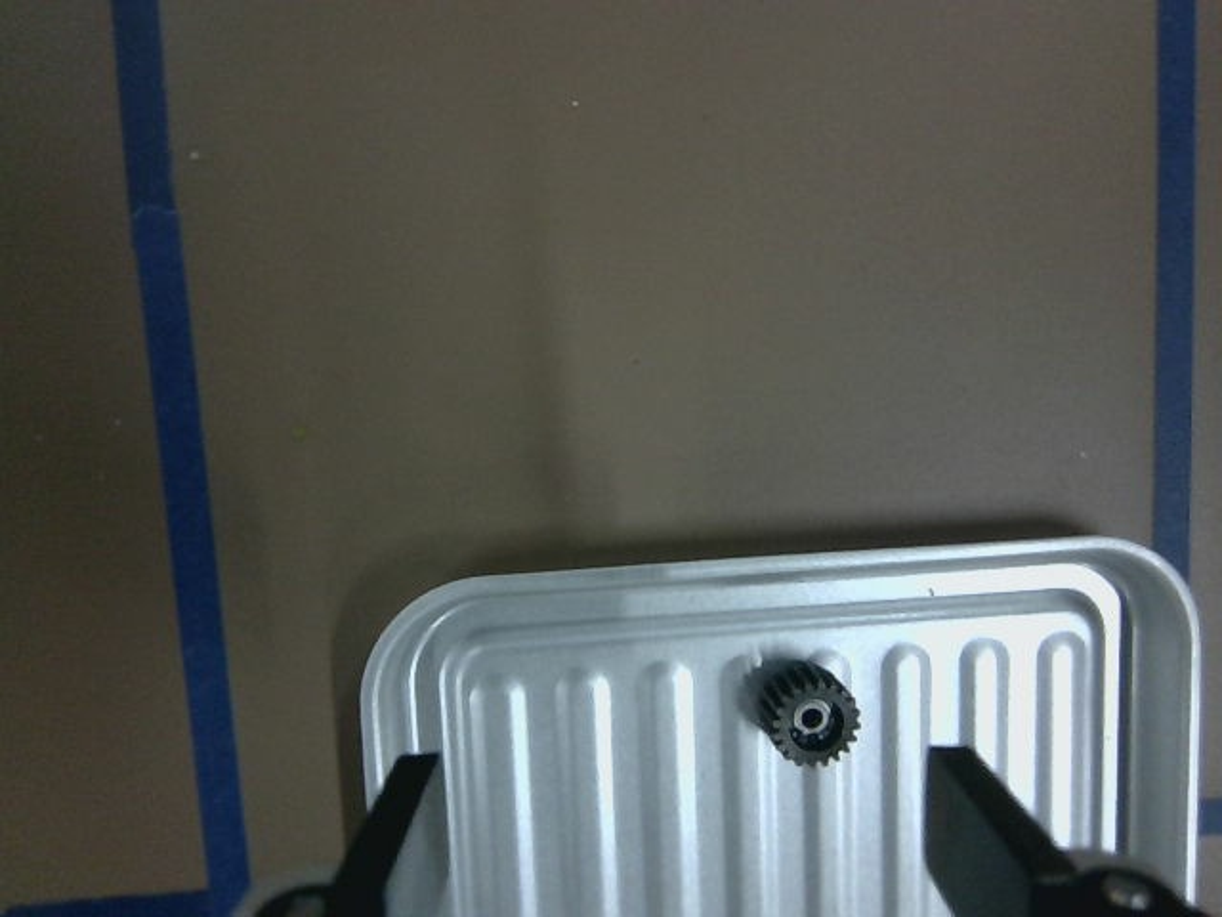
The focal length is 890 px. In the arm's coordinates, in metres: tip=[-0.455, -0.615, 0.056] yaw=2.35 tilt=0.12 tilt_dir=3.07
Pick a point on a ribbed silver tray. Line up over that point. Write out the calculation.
Ribbed silver tray: pixel (575, 726)
Going straight down, the gripper lands at: (644, 690)
Error right in the image ≈ -0.017 m
Error up in the image ≈ -0.007 m
Image right, in the arm's axes = (cos(yaw), sin(yaw)) = (cos(2.35), sin(2.35)) = (-0.703, 0.711)
Image up, in the arm's axes = (-sin(yaw), cos(yaw)) = (-0.711, -0.703)
Move = error right × image right + error up × image up = -0.017 × (-0.703, 0.711) + (-0.007) × (-0.711, -0.703) = (0.017, -0.007) m
New position = tip + move = (-0.455, -0.615) + (0.017, -0.007) = (-0.438, -0.622) m
Length of the move = √(0.017² + (-0.007)²) = 0.018 m
Lined up to begin with (within 0.02 m)? 0.018 < 0.02, so yes
